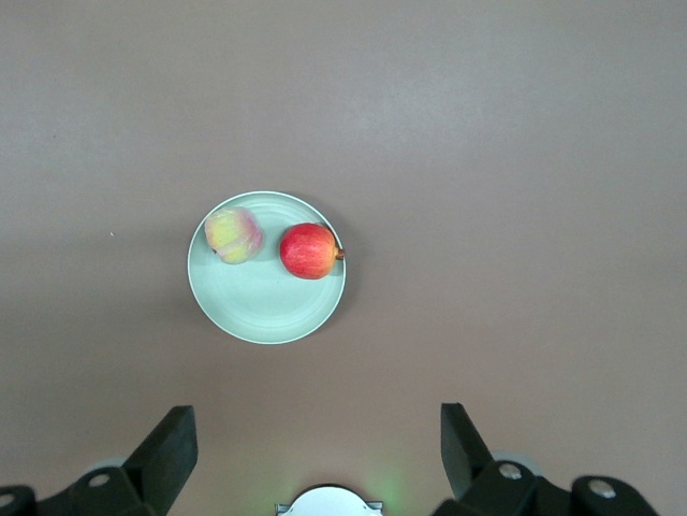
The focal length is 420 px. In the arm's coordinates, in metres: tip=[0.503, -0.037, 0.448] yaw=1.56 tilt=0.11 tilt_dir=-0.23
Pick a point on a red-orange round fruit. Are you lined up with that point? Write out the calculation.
Red-orange round fruit: at (308, 249)
Where the gripper would land: (343, 231)
Offset right in the image ≈ -0.044 m
Offset up in the image ≈ -0.013 m
Image right, in the arm's axes = (cos(yaw), sin(yaw)) = (cos(1.56), sin(1.56)) = (0.011, 1.000)
Image up, in the arm's axes = (-sin(yaw), cos(yaw)) = (-1.000, 0.011)
Move = offset right × image right + offset up × image up = -0.044 × (0.011, 1.000) + (-0.013) × (-1.000, 0.011) = (0.013, -0.044) m
Target = tip + move = (0.503, -0.037) + (0.013, -0.044) = (0.516, -0.081) m
Length of the move = √(0.013² + (-0.044)²) = 0.046 m
Lined up (within 0.02 m)? 0.046 ≥ 0.02, so no
